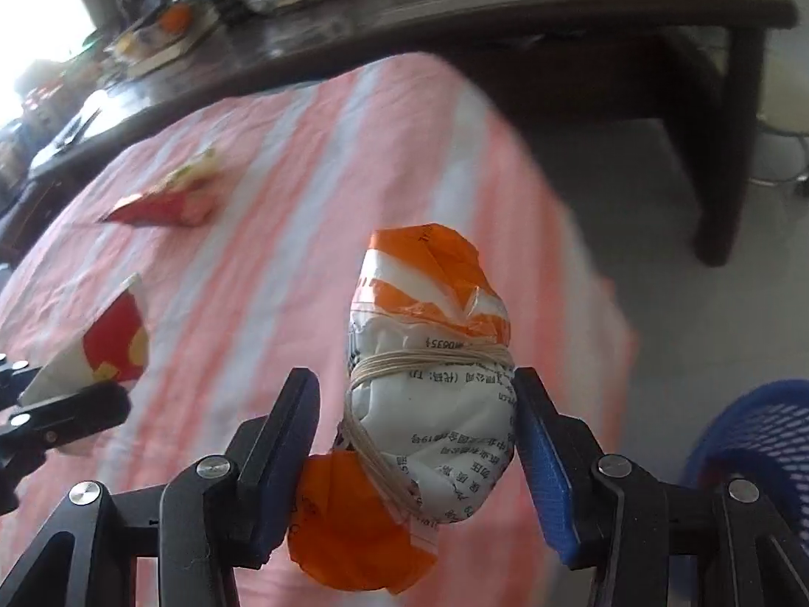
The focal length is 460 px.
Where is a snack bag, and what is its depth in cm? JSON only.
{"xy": [420, 452], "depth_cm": 9.4}
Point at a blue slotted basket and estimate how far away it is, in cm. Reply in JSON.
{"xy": [768, 443], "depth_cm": 39.1}
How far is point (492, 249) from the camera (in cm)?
24.3
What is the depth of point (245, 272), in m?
0.304
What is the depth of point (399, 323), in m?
0.108
